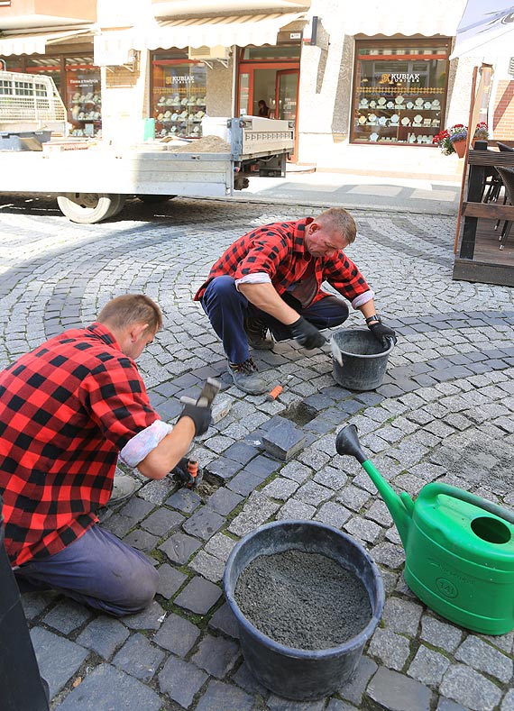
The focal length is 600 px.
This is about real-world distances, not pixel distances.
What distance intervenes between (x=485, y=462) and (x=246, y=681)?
6.01ft

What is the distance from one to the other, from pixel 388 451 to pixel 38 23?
19.4 metres

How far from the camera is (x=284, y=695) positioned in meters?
1.98

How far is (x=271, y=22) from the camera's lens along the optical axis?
49.2ft

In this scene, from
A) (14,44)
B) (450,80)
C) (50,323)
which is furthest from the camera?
(14,44)

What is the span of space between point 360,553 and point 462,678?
1.71ft

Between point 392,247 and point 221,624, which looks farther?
point 392,247

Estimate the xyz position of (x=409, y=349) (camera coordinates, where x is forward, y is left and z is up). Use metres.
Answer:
(4.71, -1.20, 0.05)

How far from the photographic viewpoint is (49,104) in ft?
41.8

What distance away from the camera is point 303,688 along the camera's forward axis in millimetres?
1930

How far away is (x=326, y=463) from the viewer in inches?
127

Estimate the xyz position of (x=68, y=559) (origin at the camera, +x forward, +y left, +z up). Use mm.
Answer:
(2172, 682, -735)

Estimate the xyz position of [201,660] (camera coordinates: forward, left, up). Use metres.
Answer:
(2.13, 0.20, -1.08)

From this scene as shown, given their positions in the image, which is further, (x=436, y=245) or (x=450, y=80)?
(x=450, y=80)

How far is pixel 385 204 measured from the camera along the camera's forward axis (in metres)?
10.9

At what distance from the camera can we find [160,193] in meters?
8.20

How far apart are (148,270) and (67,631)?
472 cm

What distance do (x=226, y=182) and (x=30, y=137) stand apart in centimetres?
523

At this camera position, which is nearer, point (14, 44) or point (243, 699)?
point (243, 699)

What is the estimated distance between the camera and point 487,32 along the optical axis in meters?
7.00

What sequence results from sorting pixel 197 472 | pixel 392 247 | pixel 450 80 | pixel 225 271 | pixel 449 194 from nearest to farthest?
pixel 197 472, pixel 225 271, pixel 392 247, pixel 449 194, pixel 450 80

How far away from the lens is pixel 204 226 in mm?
8891

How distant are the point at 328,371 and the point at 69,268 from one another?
142 inches
